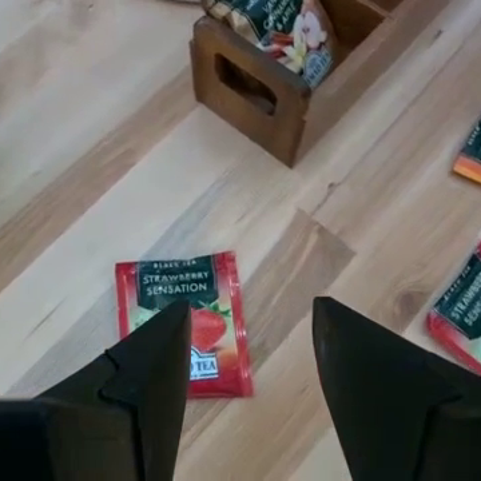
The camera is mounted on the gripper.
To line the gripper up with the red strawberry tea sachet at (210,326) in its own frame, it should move 1.3 cm left and 6.0 cm down.
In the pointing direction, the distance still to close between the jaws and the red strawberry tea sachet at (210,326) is 9.8 cm.
